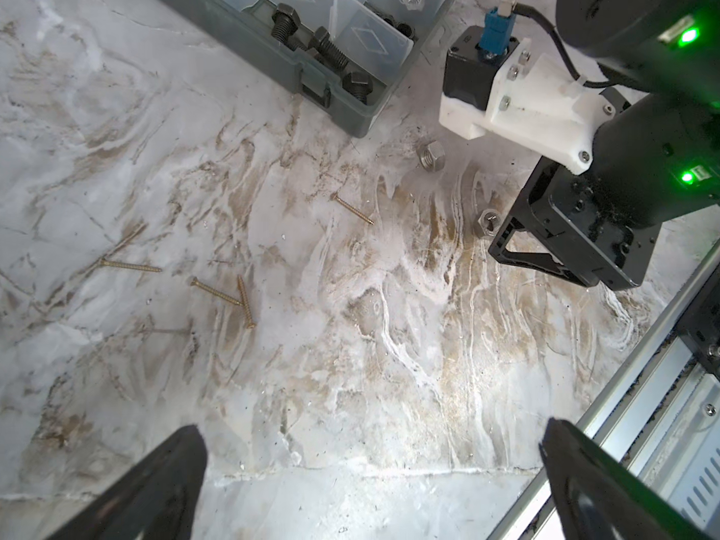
how far till the fingertips are even with the organiser box at column 238, row 34
A. 40cm B. 25cm
Answer: B
Tell me the sideways distance I'd have to cover to line up with the organiser box at column 238, row 34.
A. right by 11cm B. left by 11cm
Answer: B
Which way, up or down in the wrist camera picture, should the jaws move so they point straight at the organiser box at column 238, row 34?
A. down B. up
Answer: B
